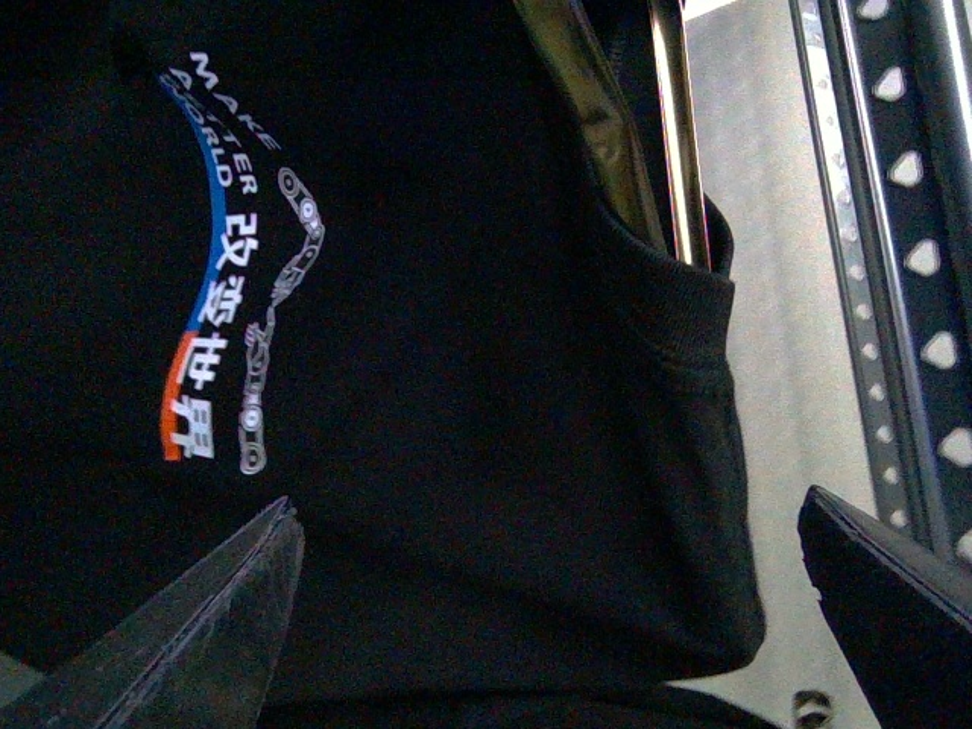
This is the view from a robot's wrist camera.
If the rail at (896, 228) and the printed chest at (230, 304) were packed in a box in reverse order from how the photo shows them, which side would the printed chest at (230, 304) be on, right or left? right
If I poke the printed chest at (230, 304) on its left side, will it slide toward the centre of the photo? yes
